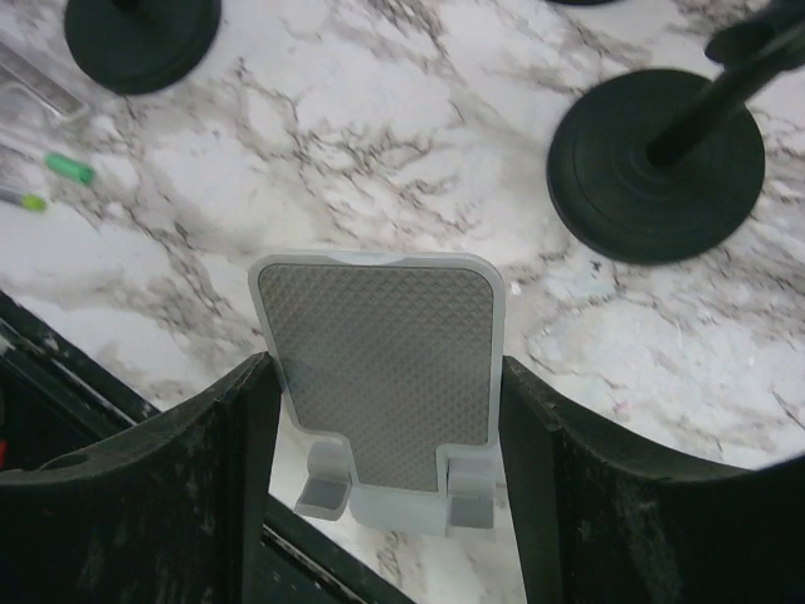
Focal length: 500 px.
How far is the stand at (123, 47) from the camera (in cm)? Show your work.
True size ≈ 9.8 cm
Edges: (69, 47), (209, 47)
Apparent size = 209 - 69 = 140 px
Depth = focal length × true size / apparent size = 500 × 9.8 / 140 = 35.0 cm
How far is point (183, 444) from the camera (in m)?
0.083
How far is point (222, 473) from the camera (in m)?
0.098
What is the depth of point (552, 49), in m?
0.298
